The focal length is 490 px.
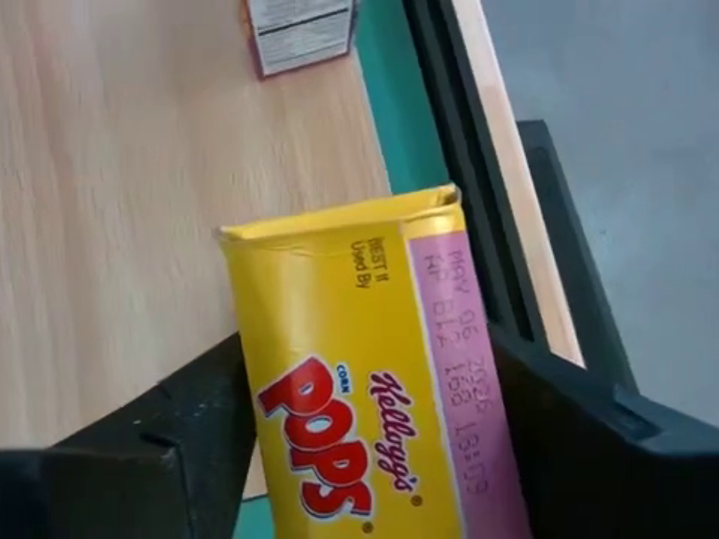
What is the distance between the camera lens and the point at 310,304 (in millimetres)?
76

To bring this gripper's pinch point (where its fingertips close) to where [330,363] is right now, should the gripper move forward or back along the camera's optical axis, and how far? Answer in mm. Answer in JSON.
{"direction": "back", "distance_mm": 34}

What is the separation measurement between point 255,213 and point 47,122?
0.096 m

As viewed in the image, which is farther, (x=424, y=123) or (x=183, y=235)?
(x=424, y=123)

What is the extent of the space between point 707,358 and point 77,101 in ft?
4.286

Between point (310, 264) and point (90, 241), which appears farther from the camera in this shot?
point (90, 241)

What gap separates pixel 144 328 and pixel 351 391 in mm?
146

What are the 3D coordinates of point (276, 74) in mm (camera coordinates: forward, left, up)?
(203, 35, 83)

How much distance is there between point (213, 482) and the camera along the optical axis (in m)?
0.070

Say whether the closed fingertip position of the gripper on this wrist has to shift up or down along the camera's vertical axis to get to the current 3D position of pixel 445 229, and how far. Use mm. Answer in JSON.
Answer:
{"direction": "up", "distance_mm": 24}

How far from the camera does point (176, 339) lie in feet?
0.636

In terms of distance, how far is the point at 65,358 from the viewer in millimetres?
190

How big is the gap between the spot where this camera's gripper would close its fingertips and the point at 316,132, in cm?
12.3

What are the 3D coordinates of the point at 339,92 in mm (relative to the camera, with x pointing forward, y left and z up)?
(205, 9, 75)

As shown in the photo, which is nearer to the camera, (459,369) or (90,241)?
(459,369)

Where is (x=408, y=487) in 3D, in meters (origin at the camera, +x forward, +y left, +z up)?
(0.075, -0.007, -0.033)

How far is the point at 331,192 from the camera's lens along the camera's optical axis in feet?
0.665

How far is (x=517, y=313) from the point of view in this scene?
237 millimetres

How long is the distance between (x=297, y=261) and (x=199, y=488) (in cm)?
3.5

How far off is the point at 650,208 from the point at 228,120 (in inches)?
45.94

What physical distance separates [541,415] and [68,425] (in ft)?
0.608

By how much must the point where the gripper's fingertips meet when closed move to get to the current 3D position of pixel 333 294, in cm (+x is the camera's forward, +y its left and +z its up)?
(-3.4, 0.9, 1.4)

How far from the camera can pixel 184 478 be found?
2.34 inches

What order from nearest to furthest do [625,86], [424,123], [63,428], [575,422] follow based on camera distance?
[575,422]
[63,428]
[424,123]
[625,86]

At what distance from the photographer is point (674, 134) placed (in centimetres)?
114.0

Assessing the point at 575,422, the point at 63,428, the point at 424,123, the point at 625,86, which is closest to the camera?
the point at 575,422

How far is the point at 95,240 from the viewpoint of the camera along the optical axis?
0.638ft
